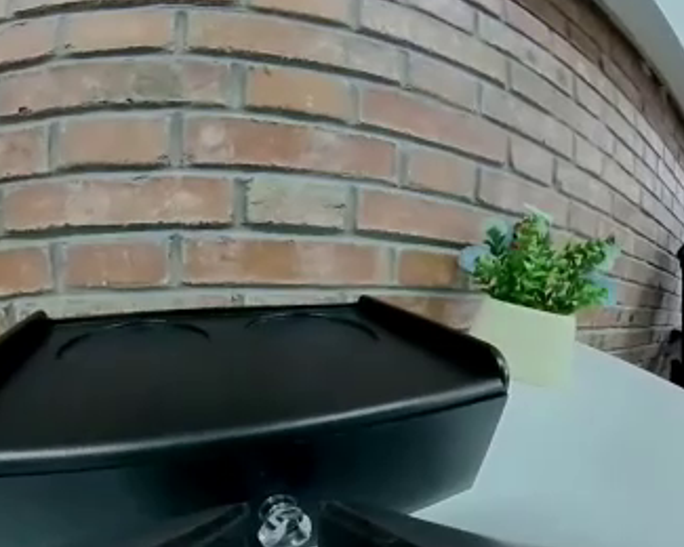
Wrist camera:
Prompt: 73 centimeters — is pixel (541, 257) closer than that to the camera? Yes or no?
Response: yes

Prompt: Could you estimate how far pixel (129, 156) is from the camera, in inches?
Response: It's roughly 10.4 inches from the lens.

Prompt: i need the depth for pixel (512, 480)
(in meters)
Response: About 0.175 meters.

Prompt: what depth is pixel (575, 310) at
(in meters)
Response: Roughly 0.343 meters.

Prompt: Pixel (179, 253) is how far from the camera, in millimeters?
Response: I'd say 295 millimeters.

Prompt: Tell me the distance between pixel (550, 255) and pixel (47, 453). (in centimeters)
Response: Just about 44.3 centimeters.

